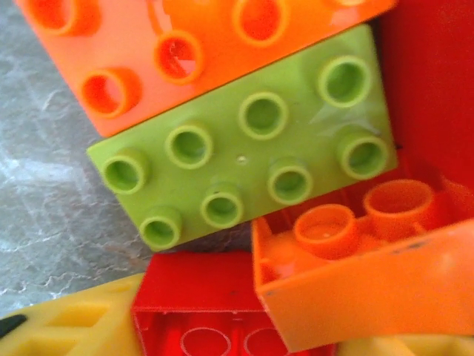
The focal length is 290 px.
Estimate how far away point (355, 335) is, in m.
0.057
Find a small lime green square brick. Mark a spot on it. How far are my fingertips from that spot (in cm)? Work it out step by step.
Where the fingertips would meet: at (237, 286), depth ≈ 9.4 cm
Small lime green square brick: at (297, 130), depth ≈ 6.0 cm
Forward = object depth - fingertip depth = 6.0 - 9.4 = -3.4 cm
Right of the fingertips ≈ 1.2 cm
Down from the fingertips ≈ -4.5 cm
Total distance = √(forward² + right² + down²) = √((-3.4)² + 1.2² + (-4.5)²) = 5.8 cm
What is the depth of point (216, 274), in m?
0.074
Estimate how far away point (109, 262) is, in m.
0.090
